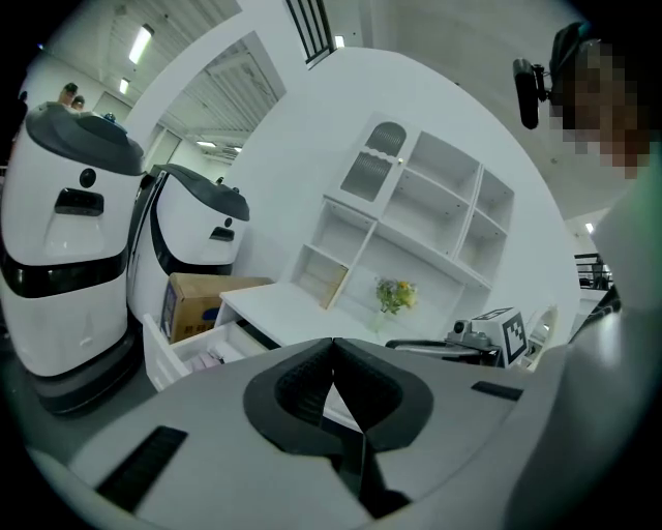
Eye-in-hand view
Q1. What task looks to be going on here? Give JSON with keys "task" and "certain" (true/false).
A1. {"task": "someone seems to be using a gripper around a desk, possibly to work with the drawer or what's in it", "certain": false}

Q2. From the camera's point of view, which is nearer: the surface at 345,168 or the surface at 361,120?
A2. surface at 345,168

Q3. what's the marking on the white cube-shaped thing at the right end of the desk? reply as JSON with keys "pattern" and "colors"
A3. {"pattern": "square fiducial-style marker", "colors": ["black", "white"]}

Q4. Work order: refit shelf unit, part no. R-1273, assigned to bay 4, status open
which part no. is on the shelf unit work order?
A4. The part number is R-1273.

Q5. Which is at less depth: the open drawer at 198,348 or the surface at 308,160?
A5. open drawer at 198,348

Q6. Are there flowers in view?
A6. Yes, there's a small bunch of yellow and white flowers with green leaves.

